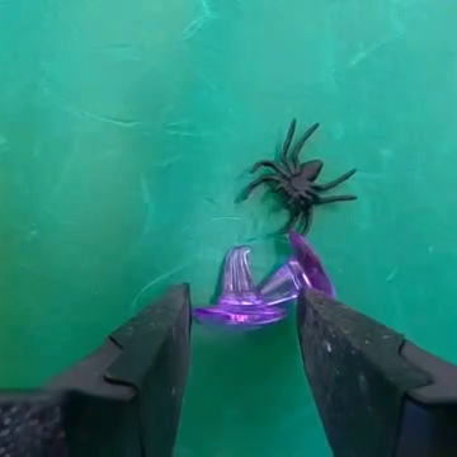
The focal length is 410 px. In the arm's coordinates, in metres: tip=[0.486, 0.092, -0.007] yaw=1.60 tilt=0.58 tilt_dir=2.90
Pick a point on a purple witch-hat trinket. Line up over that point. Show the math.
Purple witch-hat trinket: at (239, 288)
Going straight down, the gripper lands at: (244, 303)
Gap right in the picture ≈ -0.003 m
Gap up in the picture ≈ 0.004 m
Picture right, in the arm's axes = (cos(yaw), sin(yaw)) = (cos(1.60), sin(1.60)) = (-0.029, 1.000)
Picture up, in the arm's axes = (-sin(yaw), cos(yaw)) = (-1.000, -0.029)
Move = gap right × picture right + gap up × picture up = -0.003 × (-0.029, 1.000) + 0.004 × (-1.000, -0.029) = (-0.004, -0.003) m
Target = tip + move = (0.486, 0.092) + (-0.004, -0.003) = (0.482, 0.089) m
Distance to move = √((-0.004)² + (-0.003)²) = 0.005 m
Lined up already (within 0.02 m)? 0.005 < 0.02, so yes
